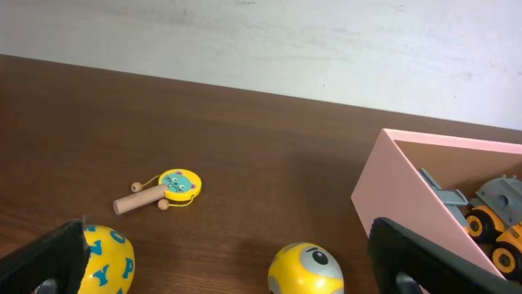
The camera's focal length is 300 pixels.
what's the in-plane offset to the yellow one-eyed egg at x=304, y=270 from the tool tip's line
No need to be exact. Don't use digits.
Right by two inches and down by five inches
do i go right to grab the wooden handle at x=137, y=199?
Nope
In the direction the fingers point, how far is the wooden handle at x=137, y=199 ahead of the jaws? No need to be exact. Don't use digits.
Seven inches
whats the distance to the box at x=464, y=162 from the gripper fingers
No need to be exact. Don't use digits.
Fourteen inches
